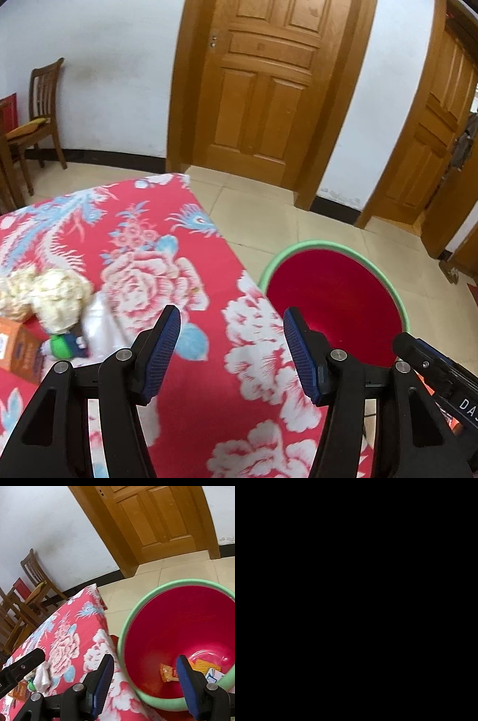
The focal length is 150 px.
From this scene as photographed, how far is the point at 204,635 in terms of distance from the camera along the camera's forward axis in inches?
13.94

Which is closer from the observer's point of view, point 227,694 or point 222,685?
point 227,694

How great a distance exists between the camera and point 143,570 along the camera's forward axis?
5.168ft

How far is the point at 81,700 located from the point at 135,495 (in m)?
1.52

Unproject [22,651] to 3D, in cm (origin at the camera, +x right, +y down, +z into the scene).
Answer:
(-36.8, 16.5, 47.6)

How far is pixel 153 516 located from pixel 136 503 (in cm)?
20.4

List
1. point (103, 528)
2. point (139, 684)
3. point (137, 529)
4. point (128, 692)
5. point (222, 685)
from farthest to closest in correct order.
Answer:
point (137, 529) → point (103, 528) → point (139, 684) → point (128, 692) → point (222, 685)

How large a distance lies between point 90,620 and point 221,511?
3.951 feet

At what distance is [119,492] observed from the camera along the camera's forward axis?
45.98 inches

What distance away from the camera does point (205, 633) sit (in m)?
0.35

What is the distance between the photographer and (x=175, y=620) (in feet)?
1.13

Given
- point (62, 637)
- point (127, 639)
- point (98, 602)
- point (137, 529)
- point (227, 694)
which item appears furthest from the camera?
point (137, 529)

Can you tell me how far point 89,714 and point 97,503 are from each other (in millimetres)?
1548

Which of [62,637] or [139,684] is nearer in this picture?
[139,684]

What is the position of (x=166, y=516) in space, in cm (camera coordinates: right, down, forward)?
(41.1, -83.1, 119.9)

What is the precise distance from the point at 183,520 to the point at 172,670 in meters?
1.33

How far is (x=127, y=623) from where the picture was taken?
31.6 centimetres

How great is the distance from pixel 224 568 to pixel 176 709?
1.20 metres

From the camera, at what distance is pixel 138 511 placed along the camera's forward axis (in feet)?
4.13

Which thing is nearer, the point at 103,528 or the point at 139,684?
the point at 139,684

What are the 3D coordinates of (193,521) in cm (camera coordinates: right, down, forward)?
(65.5, -78.6, 112.5)

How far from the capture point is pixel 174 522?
1.22m

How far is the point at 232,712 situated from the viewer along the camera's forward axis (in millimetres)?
46
